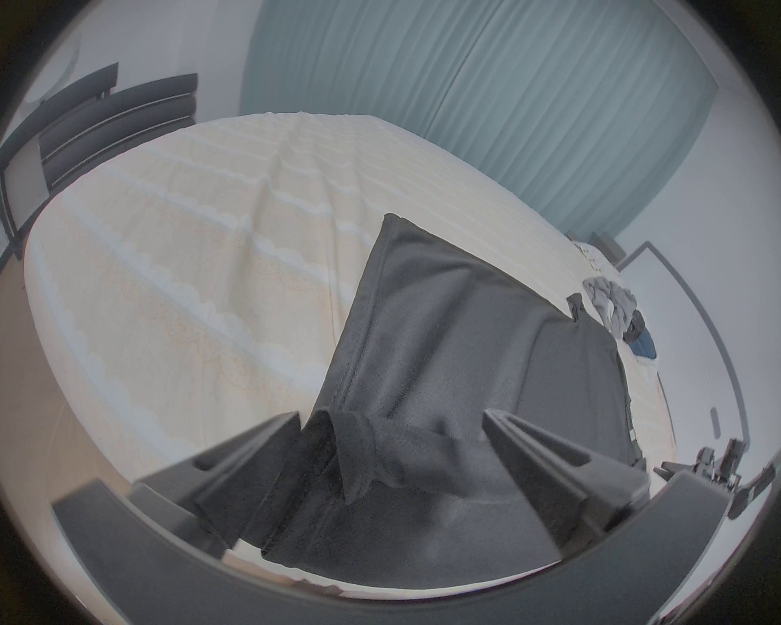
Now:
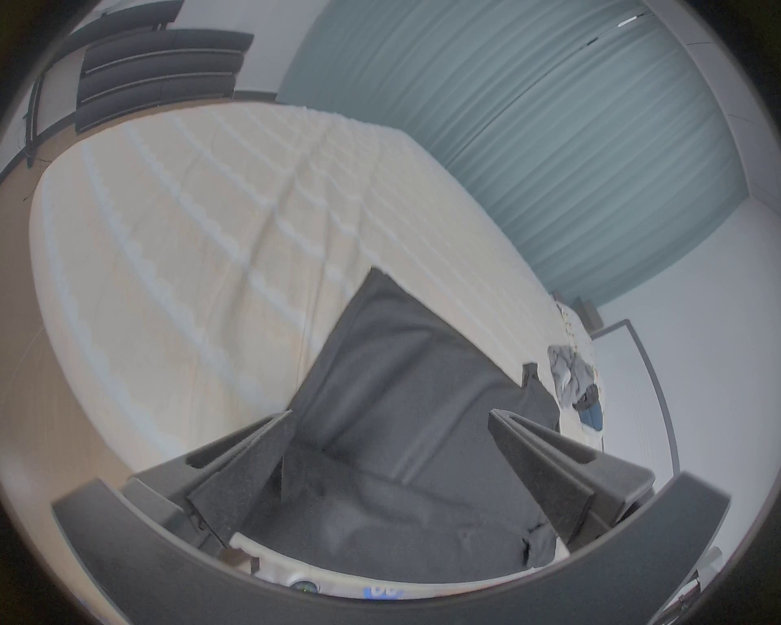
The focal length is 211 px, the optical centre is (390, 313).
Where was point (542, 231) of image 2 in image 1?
[538, 175]
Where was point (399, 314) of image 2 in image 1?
[429, 254]
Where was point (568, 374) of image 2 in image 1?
[610, 303]
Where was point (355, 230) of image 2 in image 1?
[357, 189]
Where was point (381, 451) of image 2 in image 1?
[459, 403]
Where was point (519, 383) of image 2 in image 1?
[570, 316]
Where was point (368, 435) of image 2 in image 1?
[439, 386]
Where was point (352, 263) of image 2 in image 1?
[362, 215]
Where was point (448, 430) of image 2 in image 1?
[522, 367]
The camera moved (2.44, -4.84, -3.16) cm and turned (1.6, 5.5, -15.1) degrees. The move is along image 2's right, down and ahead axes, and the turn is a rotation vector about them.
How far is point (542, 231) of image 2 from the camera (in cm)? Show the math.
Same point in image 1: (538, 175)
Lens distortion: too large to triangulate
Depth ≈ 133.1 cm
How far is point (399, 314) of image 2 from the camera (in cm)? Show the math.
Same point in image 1: (429, 254)
Lens distortion: small
Without the rotation = (429, 254) rotated by (-1.6, -5.5, 15.1) degrees = (421, 270)
Parallax in y = 270 - 314 = -44 px
Pixels from centre = 270 - 313 = -43 px
Depth = (focal length × move down - pixels from centre × move ahead) / parallax = (211 × (-4.84) - (-43) × (-3.16)) / (-44) = (-1021.24 - 135.88) / (-44) = -1157.12 / (-44) = 26.3 cm
